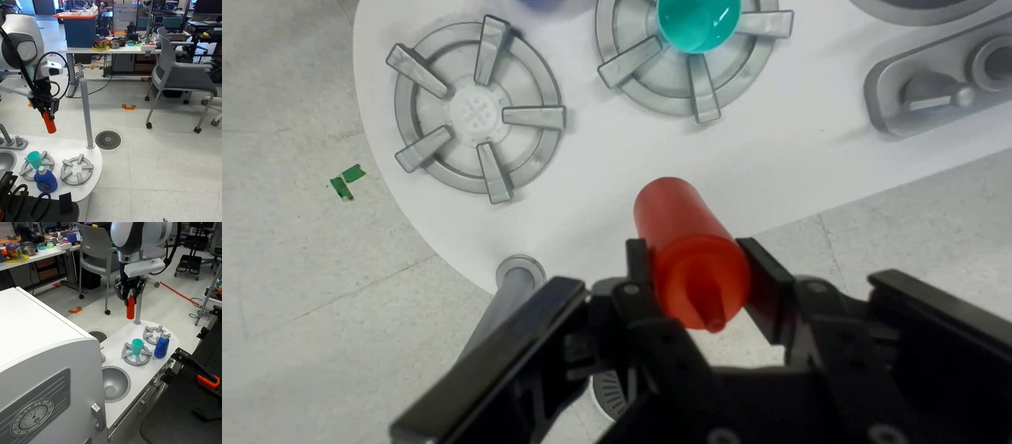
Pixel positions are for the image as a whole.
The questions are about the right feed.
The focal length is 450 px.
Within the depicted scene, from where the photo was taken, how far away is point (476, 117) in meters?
0.346

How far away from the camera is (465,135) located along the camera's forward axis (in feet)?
1.151

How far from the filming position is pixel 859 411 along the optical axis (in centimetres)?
7.7

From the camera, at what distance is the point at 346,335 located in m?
0.925

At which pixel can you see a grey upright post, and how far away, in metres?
(502, 304), 0.330 metres

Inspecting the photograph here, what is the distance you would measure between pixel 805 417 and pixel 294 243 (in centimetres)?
102.3

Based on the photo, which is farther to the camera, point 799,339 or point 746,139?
point 746,139

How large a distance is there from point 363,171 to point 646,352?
2.871 ft

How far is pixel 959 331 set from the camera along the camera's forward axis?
0.348 ft

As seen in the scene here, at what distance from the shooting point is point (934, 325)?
10.9cm

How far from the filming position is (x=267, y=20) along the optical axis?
0.765m

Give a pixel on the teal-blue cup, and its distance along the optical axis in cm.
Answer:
[695, 21], 26.0 cm

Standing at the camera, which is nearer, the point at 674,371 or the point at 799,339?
the point at 674,371

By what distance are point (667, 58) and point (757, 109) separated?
8.0cm

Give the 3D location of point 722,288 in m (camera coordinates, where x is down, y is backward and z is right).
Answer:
(0.022, -0.148, 0.035)

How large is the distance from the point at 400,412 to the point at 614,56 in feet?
3.145

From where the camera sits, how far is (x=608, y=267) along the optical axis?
39.2 centimetres

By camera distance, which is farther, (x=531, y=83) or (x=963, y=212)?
(x=963, y=212)

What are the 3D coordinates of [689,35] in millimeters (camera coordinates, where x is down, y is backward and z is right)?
(-109, -263, 42)

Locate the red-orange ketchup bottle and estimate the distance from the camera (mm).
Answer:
(674, 213), 174 mm
